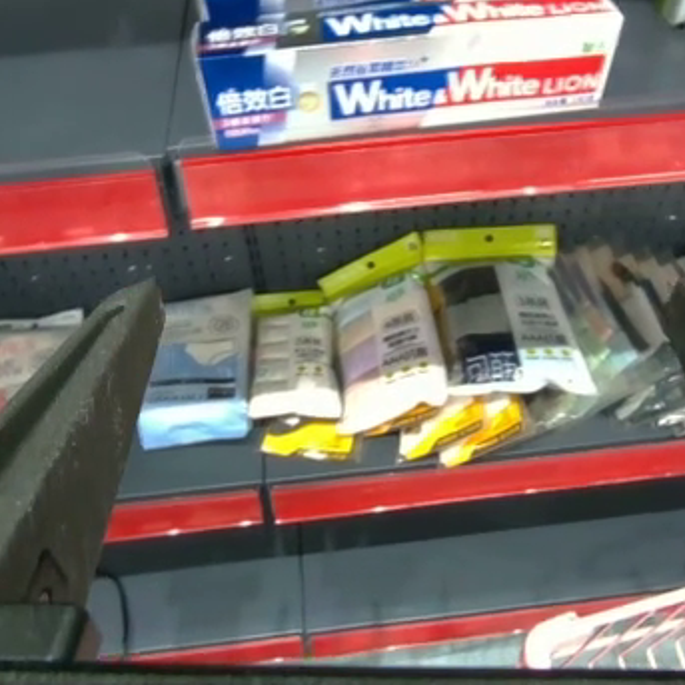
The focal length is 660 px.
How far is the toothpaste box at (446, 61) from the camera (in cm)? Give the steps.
Physical size ≈ 22.4 cm
Edge pixels: (202, 88), (615, 43)
Apparent size = √((615 - 202)² + (88 - 43)²) = 415 px
Distance = focal length × physical size / apparent size = 660 × 22.4 / 415 = 35.6 cm
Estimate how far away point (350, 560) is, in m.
0.991
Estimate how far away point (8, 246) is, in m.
0.386
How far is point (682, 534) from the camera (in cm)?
99.1
